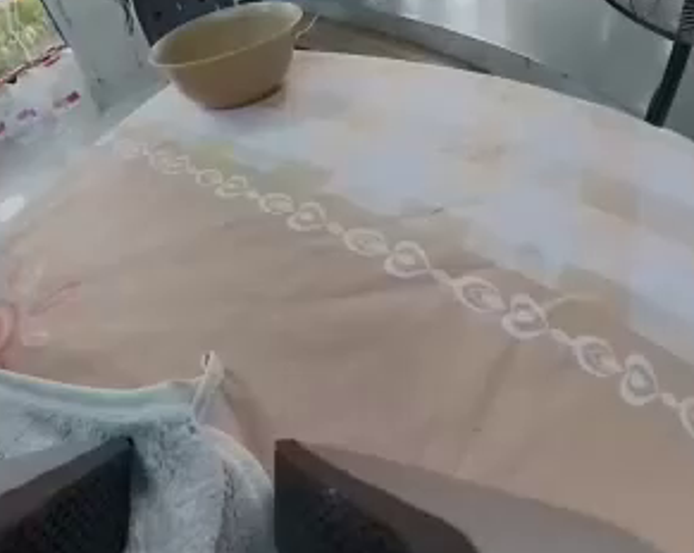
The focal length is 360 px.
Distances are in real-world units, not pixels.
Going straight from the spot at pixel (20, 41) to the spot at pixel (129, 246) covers 302.5 centimetres.
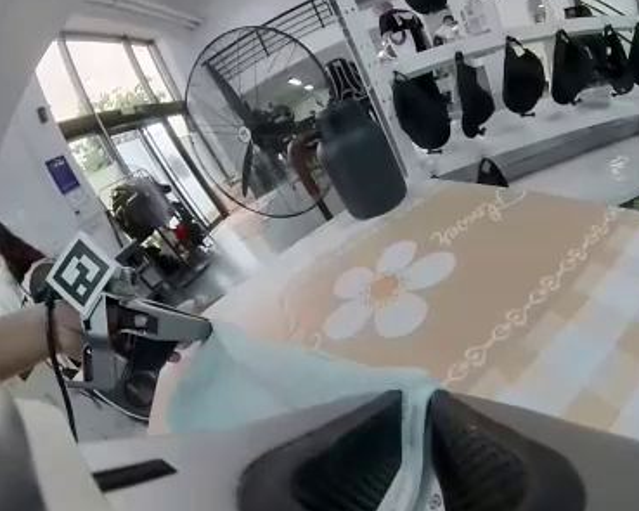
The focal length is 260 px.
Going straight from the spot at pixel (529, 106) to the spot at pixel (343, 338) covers 98.5 centimetres.
